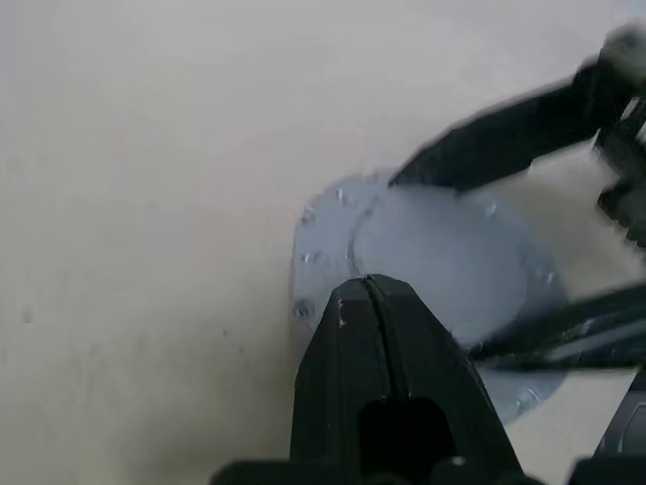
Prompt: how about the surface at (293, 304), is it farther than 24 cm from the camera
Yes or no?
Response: No

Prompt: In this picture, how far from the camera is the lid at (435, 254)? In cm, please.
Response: Roughly 13.0 cm

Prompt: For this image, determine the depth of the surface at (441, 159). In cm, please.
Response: Roughly 14.5 cm

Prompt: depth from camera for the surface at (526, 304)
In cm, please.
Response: Roughly 12.0 cm

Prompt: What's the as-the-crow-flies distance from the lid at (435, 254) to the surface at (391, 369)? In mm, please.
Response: Roughly 74 mm

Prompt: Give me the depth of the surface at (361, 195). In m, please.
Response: Roughly 0.140 m

